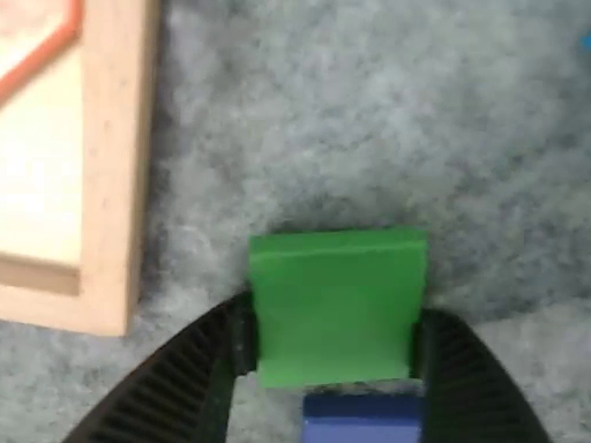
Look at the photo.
the spot at pixel (163, 118) / the green square @ (336, 301) distance (metres): 0.050
real distance the spot at pixel (53, 350) to the spot at pixel (374, 344) (metres): 0.078
z offset the spot at pixel (53, 350) from the spot at pixel (577, 21) (metres): 0.039
d(the spot at pixel (410, 344), the spot at pixel (577, 21)) (metres): 0.070
